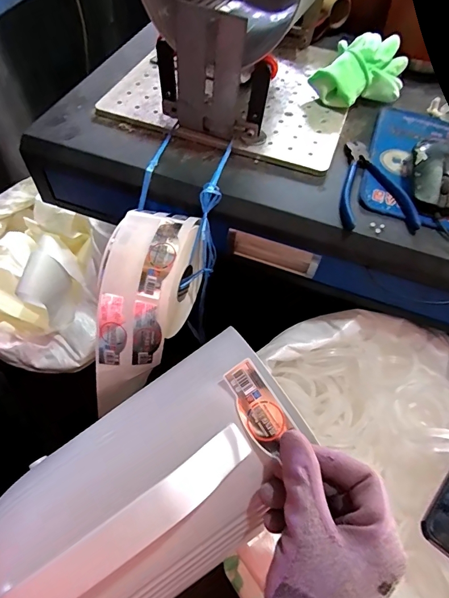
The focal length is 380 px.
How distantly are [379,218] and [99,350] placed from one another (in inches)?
12.86

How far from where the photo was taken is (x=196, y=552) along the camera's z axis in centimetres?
27.9

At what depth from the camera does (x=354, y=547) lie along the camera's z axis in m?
0.22

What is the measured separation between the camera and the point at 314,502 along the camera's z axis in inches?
9.23

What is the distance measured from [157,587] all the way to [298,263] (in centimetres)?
32.6

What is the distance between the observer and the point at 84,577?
0.22m

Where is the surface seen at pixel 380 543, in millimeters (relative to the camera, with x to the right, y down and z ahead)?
(91, 143, 220)

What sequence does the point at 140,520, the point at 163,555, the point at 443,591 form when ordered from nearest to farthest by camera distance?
the point at 140,520 → the point at 163,555 → the point at 443,591

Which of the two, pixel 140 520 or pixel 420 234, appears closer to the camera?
pixel 140 520

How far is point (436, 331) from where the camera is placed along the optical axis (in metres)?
0.45

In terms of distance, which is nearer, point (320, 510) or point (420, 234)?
point (320, 510)

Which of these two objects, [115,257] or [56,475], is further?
[115,257]

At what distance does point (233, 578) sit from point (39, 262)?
465 millimetres

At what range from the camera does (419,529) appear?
372 mm

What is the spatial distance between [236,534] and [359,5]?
2.505 feet

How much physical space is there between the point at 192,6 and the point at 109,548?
1.397ft

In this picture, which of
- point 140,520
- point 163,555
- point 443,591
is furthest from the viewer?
point 443,591

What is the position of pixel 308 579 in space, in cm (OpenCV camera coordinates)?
(4.8, 16.1, 21.5)

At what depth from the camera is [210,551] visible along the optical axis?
0.28m

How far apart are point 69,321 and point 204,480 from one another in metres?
0.46

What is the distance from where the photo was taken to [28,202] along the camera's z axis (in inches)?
29.89

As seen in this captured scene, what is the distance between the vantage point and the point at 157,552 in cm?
26.7

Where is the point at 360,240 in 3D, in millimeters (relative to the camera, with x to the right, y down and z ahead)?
(141, -60, 389)
